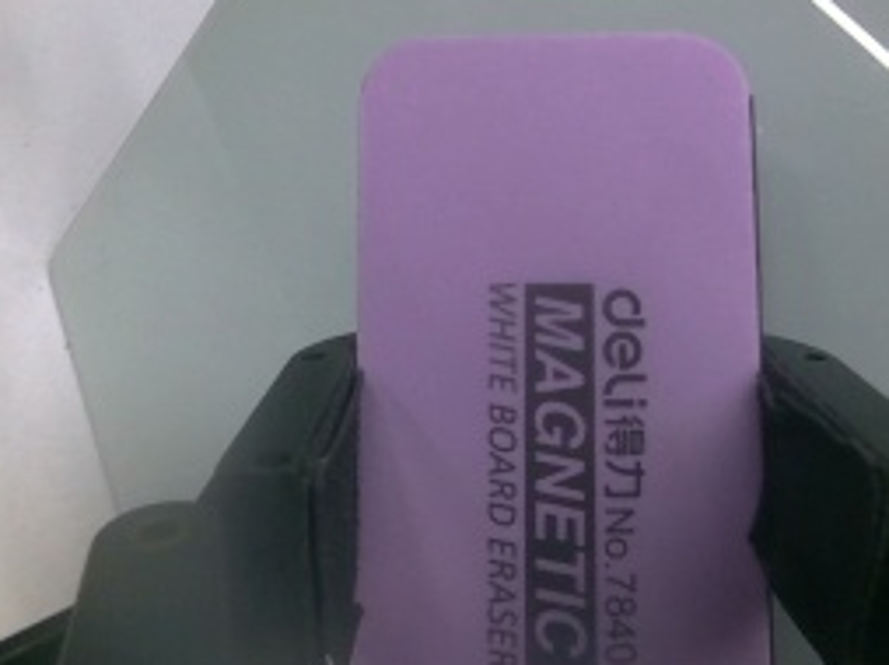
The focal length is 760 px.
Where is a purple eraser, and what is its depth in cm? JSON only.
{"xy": [565, 631], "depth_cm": 7.7}
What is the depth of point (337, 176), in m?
0.168
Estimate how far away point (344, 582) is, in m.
0.075
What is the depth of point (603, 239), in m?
0.081
